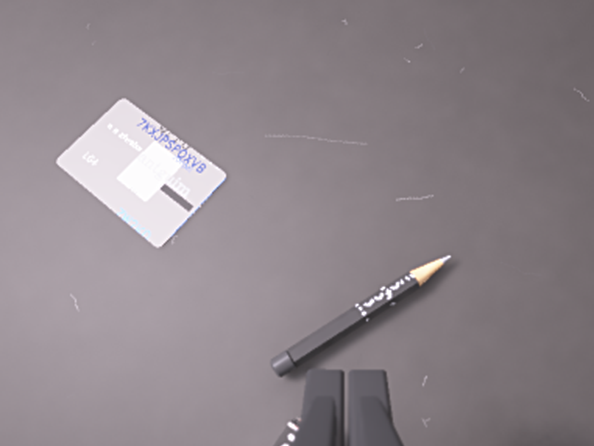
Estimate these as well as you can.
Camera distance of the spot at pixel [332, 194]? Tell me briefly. Its depth is about 0.211 m.
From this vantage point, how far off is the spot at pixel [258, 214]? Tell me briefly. Roughly 0.212 m from the viewpoint.
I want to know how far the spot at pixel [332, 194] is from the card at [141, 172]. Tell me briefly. About 0.108 m.
